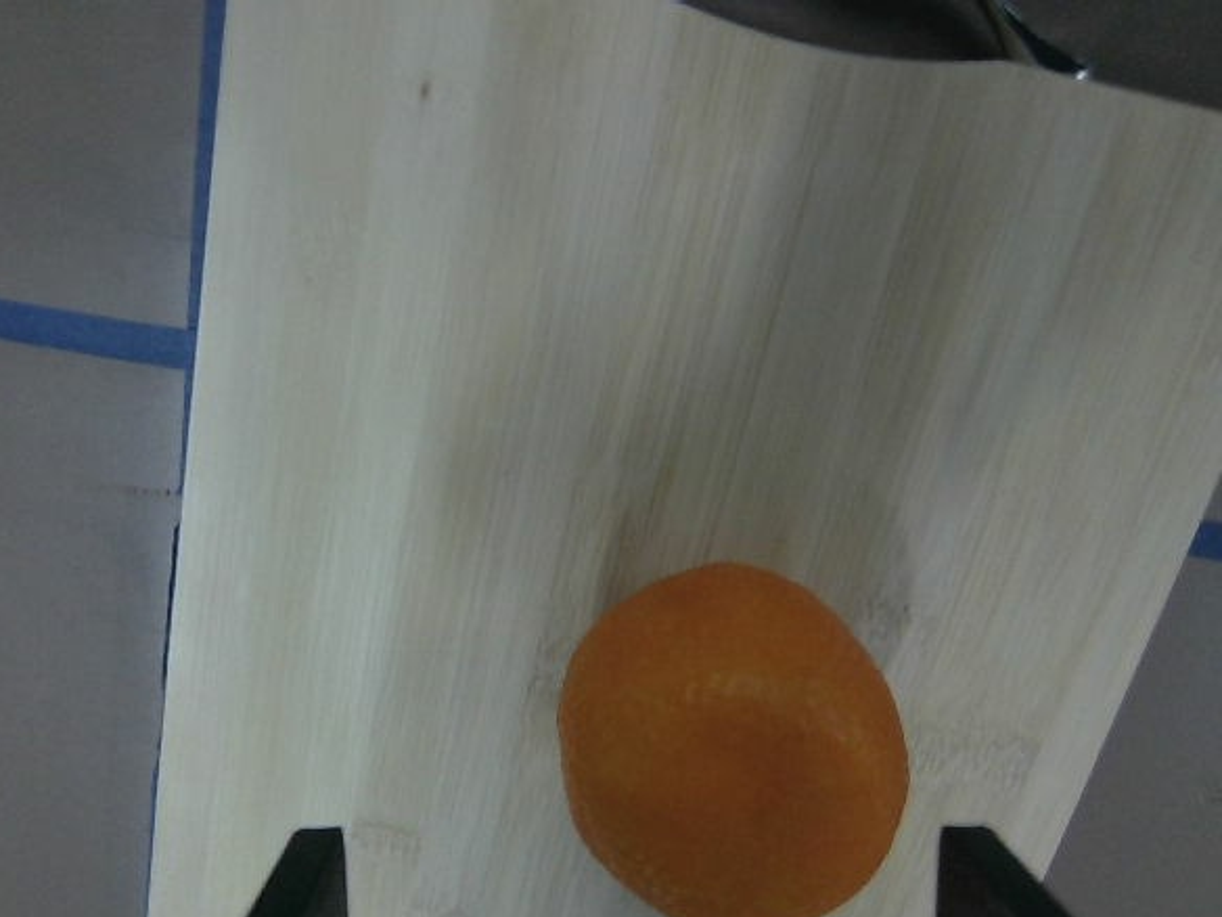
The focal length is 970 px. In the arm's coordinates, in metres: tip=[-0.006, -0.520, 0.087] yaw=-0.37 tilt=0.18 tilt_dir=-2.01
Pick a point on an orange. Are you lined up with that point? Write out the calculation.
Orange: pixel (735, 773)
Spot straight below the gripper: (626, 779)
Gap right in the picture ≈ 0.020 m
Gap up in the picture ≈ 0.003 m
Picture right, in the arm's axes = (cos(yaw), sin(yaw)) = (cos(-0.37), sin(-0.37)) = (0.932, -0.362)
Picture up, in the arm's axes = (-sin(yaw), cos(yaw)) = (0.362, 0.932)
Move = gap right * picture right + gap up * picture up = 0.020 * (0.932, -0.362) + 0.003 * (0.362, 0.932) = (0.020, -0.004) m
New position = tip + move = (-0.006, -0.520) + (0.020, -0.004) = (0.014, -0.524) m
Distance to move = sqrt(0.020^2 + (-0.004)^2) = 0.02040 m
Lined up (within 0.02 m)? 0.02040 >= 0.02, so no
